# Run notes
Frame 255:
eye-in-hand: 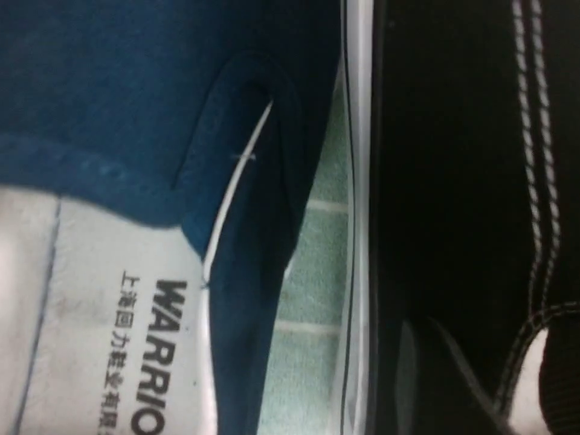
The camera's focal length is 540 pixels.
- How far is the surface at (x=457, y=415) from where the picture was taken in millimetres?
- 83 millimeters
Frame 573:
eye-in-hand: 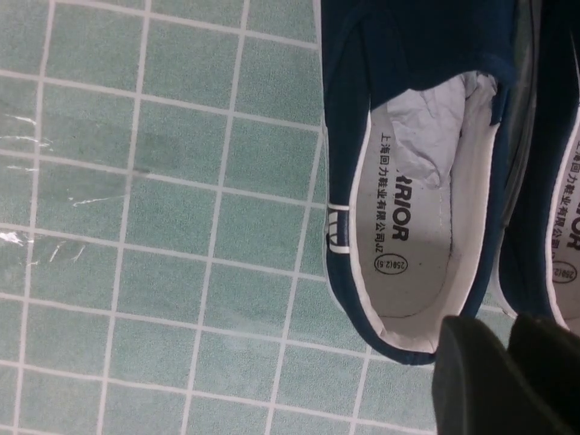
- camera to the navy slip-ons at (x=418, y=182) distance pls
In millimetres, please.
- 267 millimeters
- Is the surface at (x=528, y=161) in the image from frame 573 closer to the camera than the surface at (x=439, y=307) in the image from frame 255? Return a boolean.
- false
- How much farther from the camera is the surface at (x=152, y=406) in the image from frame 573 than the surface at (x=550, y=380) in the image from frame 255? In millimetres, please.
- 204 millimeters
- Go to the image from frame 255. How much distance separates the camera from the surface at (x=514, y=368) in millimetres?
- 129 millimeters
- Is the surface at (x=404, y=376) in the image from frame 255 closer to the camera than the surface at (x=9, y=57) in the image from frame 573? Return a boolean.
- true
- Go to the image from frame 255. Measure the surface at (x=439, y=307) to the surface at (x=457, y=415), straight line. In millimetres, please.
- 48 millimeters
